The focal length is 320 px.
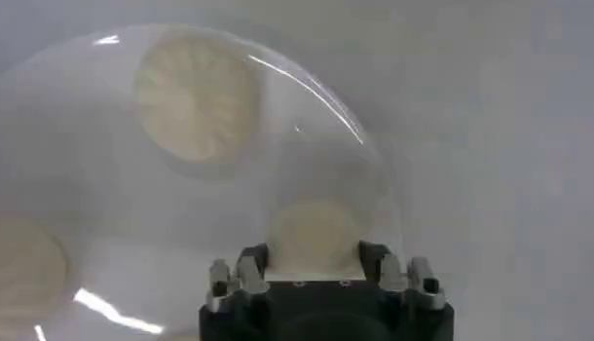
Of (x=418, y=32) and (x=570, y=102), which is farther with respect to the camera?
(x=570, y=102)

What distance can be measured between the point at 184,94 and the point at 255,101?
49 mm

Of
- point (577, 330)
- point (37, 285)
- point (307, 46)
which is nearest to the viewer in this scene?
point (37, 285)

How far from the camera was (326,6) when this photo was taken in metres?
0.268

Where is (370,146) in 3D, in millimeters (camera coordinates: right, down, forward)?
(59, -19, 255)

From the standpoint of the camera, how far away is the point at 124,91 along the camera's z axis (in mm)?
214

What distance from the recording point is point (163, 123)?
0.727 ft

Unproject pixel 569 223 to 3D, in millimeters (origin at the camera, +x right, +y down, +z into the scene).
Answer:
(256, 50, 292)

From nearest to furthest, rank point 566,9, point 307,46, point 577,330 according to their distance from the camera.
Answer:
point 307,46, point 577,330, point 566,9

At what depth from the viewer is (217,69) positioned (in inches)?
8.62

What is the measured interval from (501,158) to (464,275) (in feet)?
0.361

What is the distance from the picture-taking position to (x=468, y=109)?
28.3 centimetres

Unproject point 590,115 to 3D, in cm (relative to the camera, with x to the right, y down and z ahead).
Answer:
(29.0, -5.4, 30.9)

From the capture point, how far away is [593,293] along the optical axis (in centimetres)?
28.9

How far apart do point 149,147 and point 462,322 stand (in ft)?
0.932

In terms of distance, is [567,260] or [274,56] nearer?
[274,56]

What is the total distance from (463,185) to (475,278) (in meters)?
0.080

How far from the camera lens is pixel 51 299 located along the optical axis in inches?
8.06

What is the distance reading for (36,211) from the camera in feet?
0.671

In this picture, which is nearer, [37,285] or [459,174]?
[37,285]

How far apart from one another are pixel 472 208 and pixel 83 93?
0.312 m

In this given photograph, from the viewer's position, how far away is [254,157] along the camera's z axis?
23.8cm

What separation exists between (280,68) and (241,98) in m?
0.036
